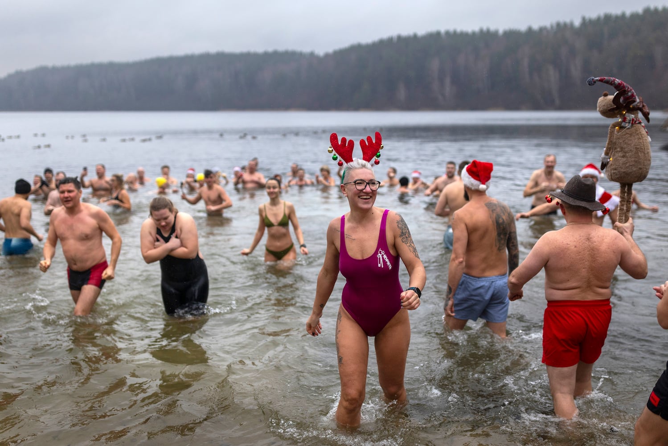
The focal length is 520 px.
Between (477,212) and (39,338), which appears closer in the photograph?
(477,212)

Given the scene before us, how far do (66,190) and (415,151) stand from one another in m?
36.1

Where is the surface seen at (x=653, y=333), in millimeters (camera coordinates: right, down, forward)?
(3741, 1297, 6141)

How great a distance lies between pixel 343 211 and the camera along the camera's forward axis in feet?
50.8

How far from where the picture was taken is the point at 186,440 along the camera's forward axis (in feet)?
14.0

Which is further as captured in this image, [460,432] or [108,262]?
[108,262]

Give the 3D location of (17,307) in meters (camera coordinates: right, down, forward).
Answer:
(-4.49, 1.20, 7.44)

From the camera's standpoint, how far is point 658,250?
9617 mm

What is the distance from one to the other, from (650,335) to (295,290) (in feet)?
15.6

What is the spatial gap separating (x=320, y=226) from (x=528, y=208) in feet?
20.5

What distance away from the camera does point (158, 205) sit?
566 cm

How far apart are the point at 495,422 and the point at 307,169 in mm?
26724

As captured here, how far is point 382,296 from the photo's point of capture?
150 inches

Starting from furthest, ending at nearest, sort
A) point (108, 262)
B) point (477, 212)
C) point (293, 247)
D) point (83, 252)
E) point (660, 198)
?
point (660, 198) → point (293, 247) → point (108, 262) → point (83, 252) → point (477, 212)

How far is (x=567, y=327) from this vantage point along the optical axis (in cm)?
371

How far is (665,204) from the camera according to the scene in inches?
581

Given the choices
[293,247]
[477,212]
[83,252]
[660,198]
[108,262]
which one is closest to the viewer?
[477,212]

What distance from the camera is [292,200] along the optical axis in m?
17.5

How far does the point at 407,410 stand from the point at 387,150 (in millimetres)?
39072

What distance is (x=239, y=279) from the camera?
8.73 m

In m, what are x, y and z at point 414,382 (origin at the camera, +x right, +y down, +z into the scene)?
(0.79, 1.58, 5.18)

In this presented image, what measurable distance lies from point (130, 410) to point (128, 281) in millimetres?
4463

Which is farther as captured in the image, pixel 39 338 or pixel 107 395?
pixel 39 338
